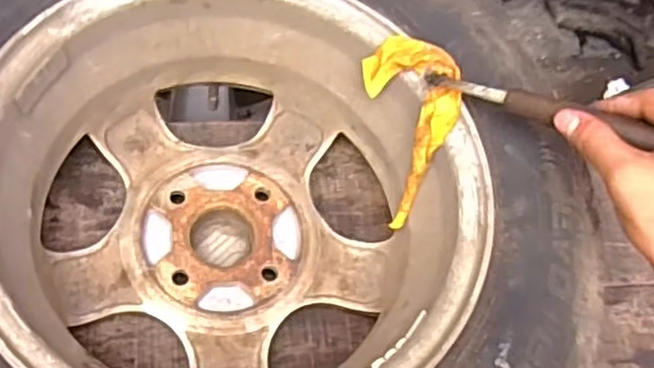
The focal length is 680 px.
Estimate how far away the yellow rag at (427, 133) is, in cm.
52.2
